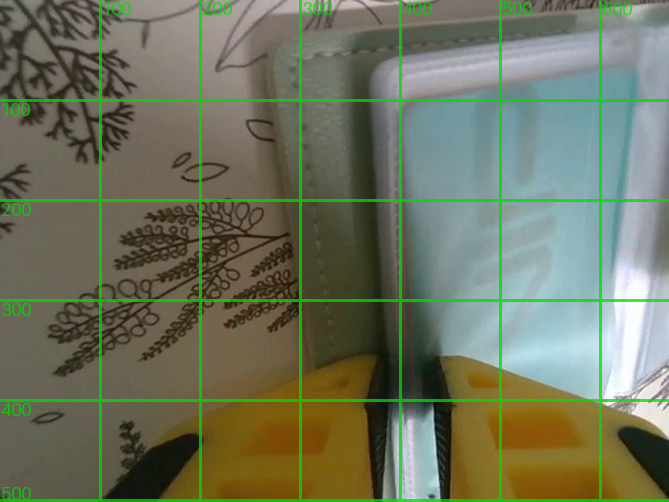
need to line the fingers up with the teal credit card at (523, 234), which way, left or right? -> right
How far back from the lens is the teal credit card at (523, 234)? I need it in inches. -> 3.9 in
